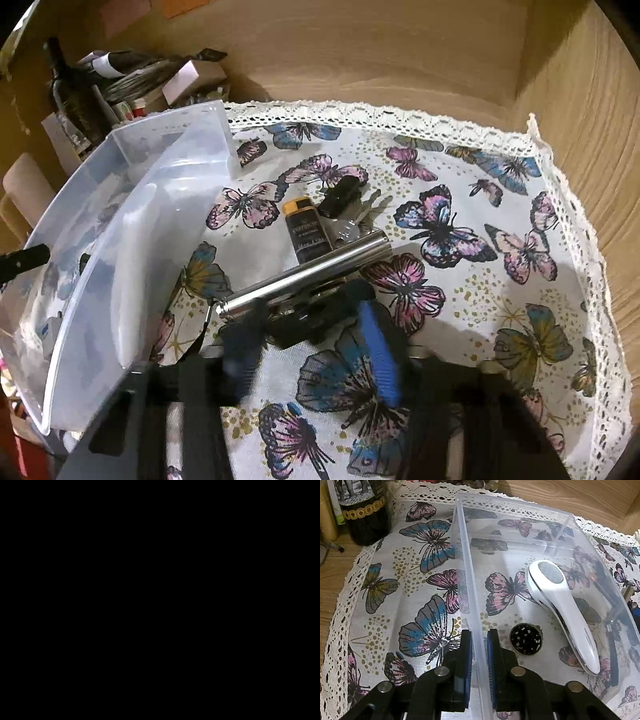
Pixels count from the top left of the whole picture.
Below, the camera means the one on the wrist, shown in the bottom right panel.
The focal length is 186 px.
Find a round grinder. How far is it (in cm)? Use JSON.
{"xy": [525, 638], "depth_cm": 16.9}
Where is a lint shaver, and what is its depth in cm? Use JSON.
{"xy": [564, 611], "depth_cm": 18.1}
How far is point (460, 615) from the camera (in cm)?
18.6
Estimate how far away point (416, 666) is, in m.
0.15
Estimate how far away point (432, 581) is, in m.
0.20
